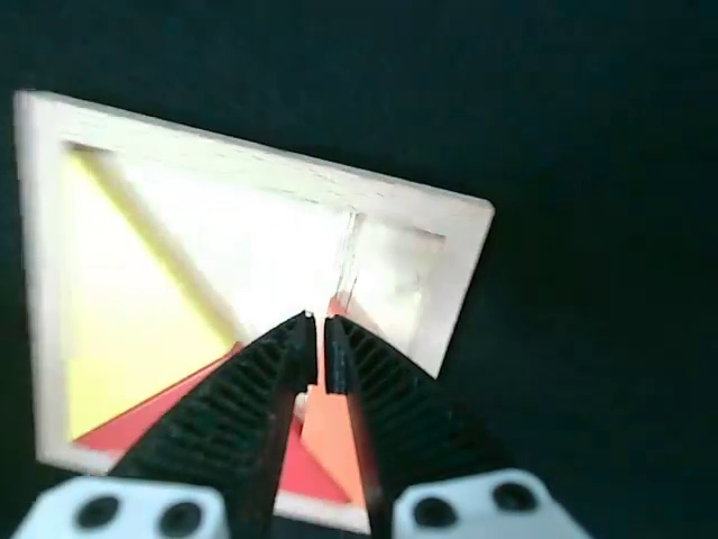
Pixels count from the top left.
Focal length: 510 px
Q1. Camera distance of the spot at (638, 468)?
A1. 17 cm.

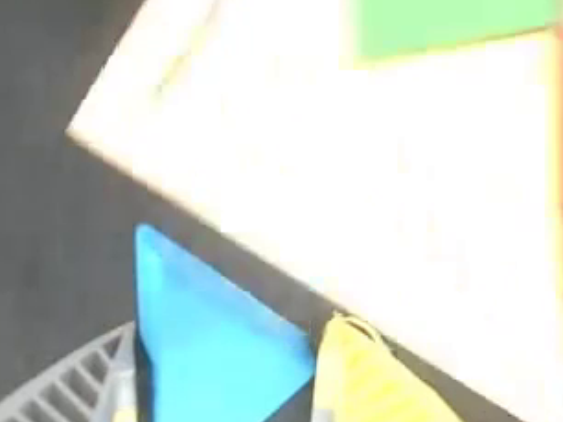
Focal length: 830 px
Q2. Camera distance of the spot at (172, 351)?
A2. 12 cm.

